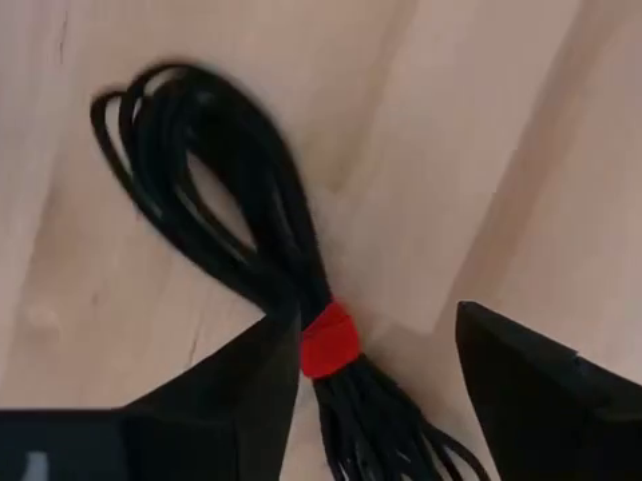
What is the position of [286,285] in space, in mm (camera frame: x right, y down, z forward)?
(-10, 13, 128)

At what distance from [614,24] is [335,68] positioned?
0.268 ft

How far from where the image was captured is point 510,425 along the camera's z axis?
7.7cm

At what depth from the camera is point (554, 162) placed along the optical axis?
0.421 feet

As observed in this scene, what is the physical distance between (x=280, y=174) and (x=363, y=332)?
59 mm

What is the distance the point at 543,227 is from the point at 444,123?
46 millimetres

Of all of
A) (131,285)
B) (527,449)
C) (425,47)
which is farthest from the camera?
(131,285)

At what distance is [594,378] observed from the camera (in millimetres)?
63

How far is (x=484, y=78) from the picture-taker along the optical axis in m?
0.125

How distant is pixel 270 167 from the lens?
0.127 metres

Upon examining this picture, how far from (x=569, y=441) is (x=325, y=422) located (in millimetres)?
90

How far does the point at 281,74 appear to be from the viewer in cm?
13.0

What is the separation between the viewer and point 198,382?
6.5 cm

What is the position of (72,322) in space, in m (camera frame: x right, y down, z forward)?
(-0.085, 0.028, 0.151)

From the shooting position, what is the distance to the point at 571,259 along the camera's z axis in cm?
13.4

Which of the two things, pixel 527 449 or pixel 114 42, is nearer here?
pixel 527 449

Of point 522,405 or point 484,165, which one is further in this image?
point 484,165
